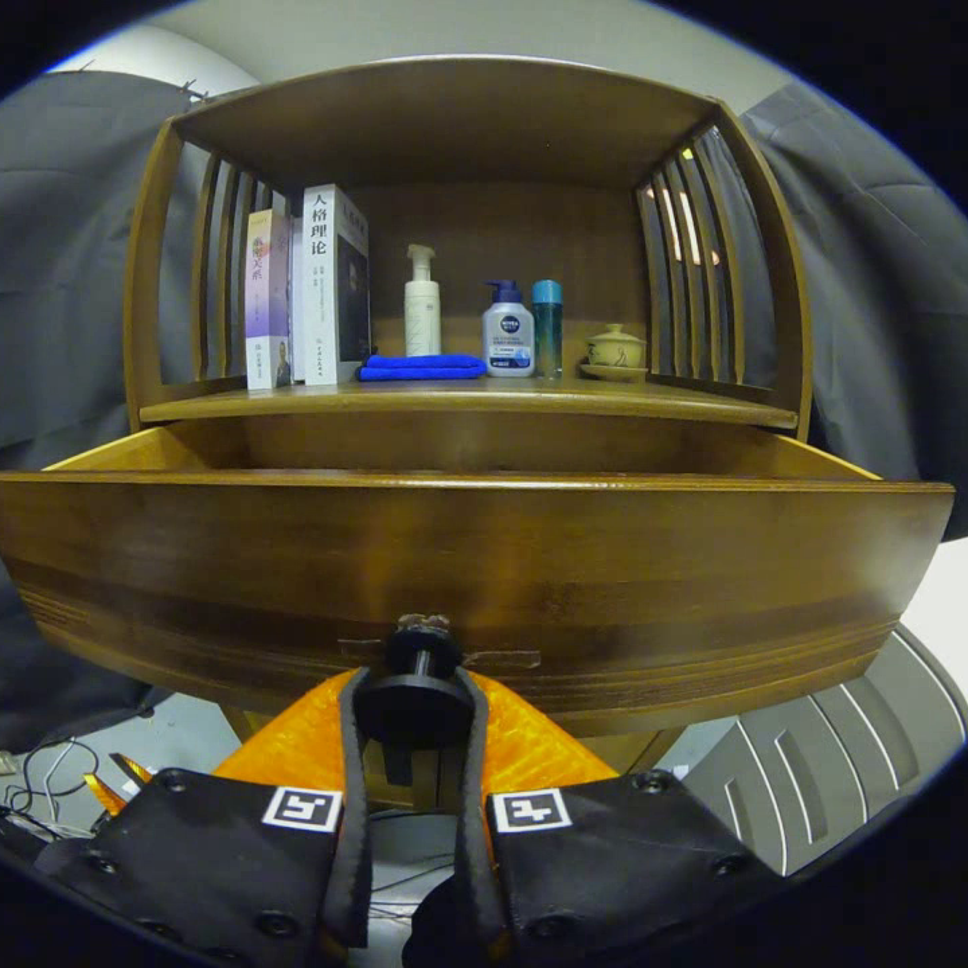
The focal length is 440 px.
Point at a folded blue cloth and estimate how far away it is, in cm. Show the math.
Pixel: (421, 366)
Edge pixels: (359, 368), (487, 368)
Size in pixels = 487 - 359 = 128 px
Physical size: about 13.5 cm
Distance from the camera = focal length * physical size / size in pixels = 440 * 13.5 / 128 = 46.4 cm
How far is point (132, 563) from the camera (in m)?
0.16
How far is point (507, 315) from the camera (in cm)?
46.1
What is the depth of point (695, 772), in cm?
43.9
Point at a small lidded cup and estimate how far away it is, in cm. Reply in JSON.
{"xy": [615, 350], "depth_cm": 47.0}
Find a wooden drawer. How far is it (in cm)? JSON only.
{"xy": [467, 565], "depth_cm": 14.2}
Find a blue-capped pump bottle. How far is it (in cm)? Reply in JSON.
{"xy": [508, 330], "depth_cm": 46.7}
